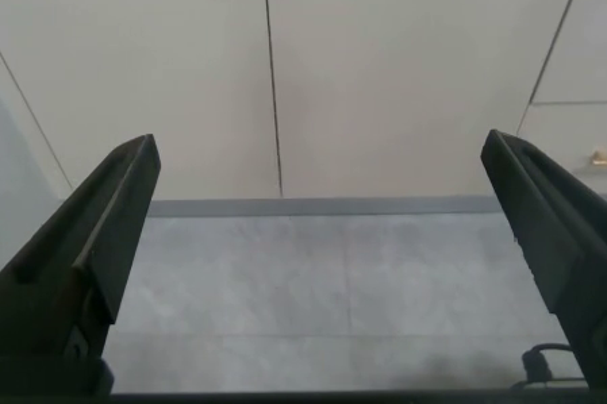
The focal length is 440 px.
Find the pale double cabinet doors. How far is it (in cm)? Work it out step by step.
Position in the image: (400, 39)
Edges: (3, 58), (544, 58)
Size in pixels = 544 - 3 = 541 px
Real size ~ 81.1 cm
Distance from the camera = focal length * real size / size in pixels = 440 * 81.1 / 541 = 66.0 cm
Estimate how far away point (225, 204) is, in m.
0.93
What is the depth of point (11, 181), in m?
0.72
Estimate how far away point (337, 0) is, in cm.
58.8
